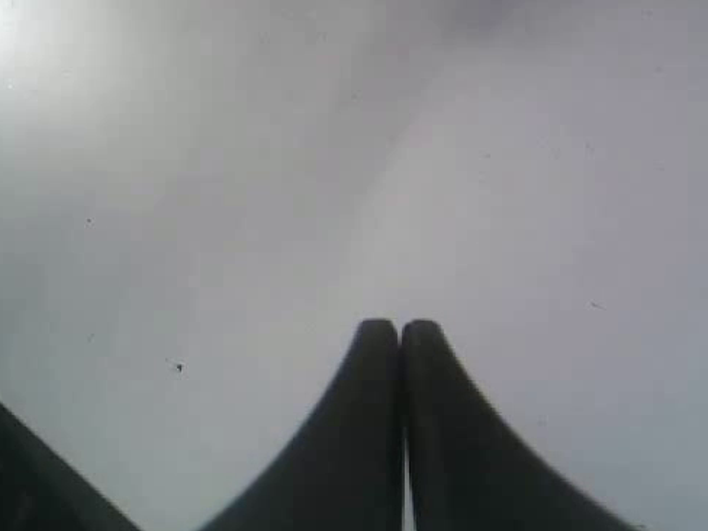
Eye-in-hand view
**How far from the camera would you say point [464, 77] is?**
about 384 mm

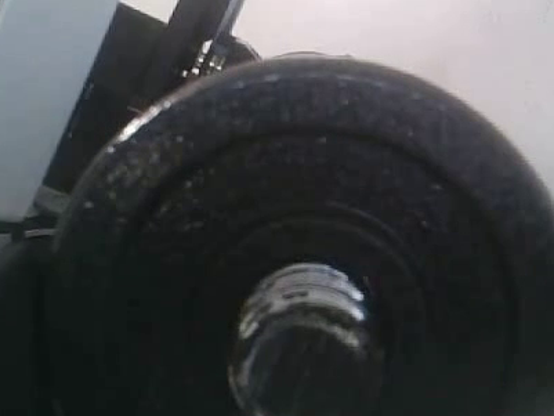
**How far from the camera would you say point [467, 15] is?**
about 317 mm

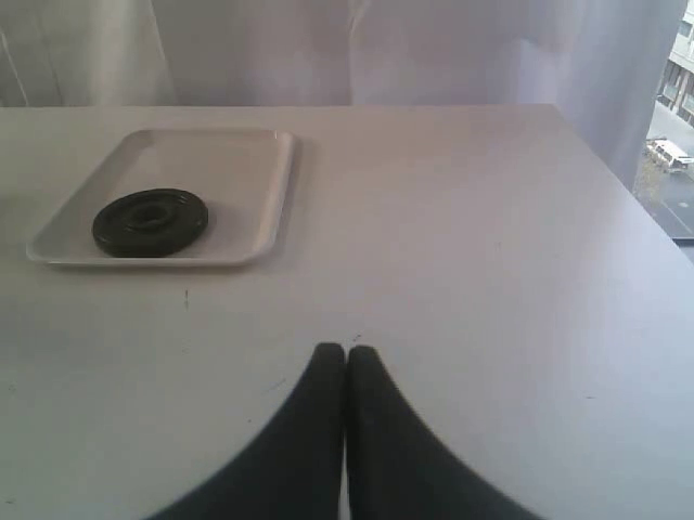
**How far from the camera would you say point [410, 382] is?**
about 318 mm

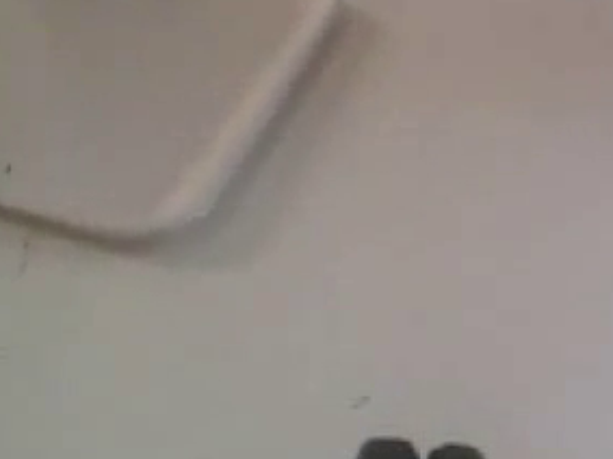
**How far from the camera would you say point [278, 180] is?**
about 448 mm

